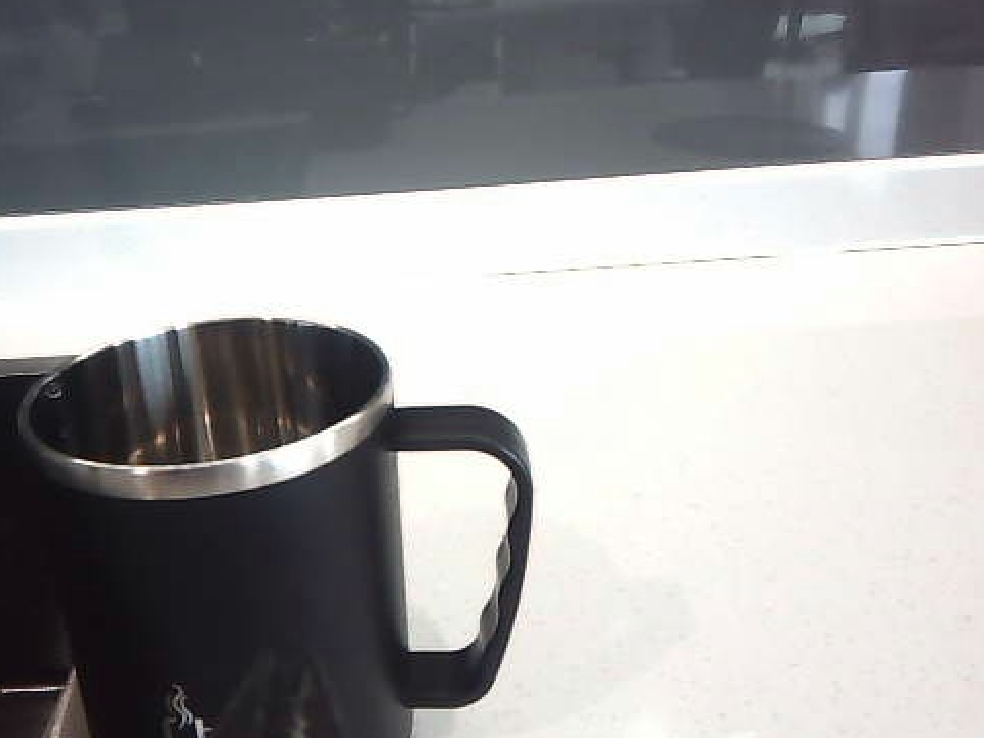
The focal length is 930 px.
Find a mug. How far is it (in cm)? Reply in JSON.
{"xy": [232, 562], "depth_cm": 18.9}
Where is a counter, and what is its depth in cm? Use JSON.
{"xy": [777, 503], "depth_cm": 35.4}
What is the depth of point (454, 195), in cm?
60.5
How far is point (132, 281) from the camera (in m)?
0.621
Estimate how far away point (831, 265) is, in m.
0.601
